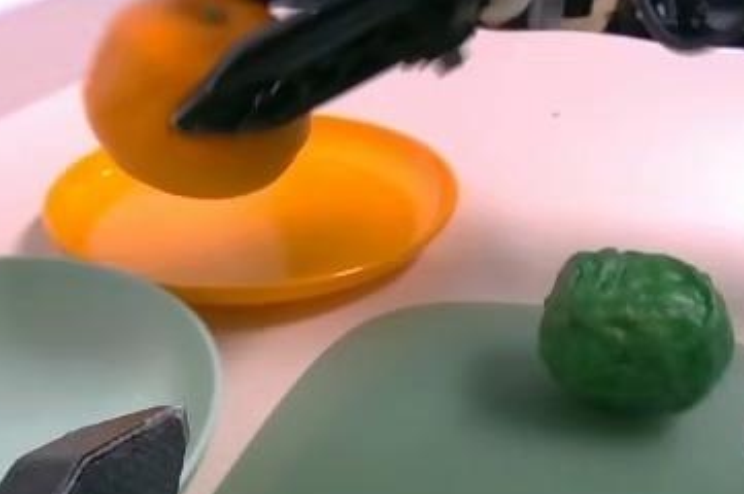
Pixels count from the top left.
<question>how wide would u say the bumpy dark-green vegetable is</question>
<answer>It measures about 0.065 m.</answer>
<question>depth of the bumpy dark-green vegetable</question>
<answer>Around 0.254 m.</answer>
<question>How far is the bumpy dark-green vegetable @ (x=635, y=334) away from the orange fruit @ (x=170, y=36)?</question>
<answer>Around 0.170 m, point to point.</answer>
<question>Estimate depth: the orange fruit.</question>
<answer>I'd estimate 0.245 m.</answer>
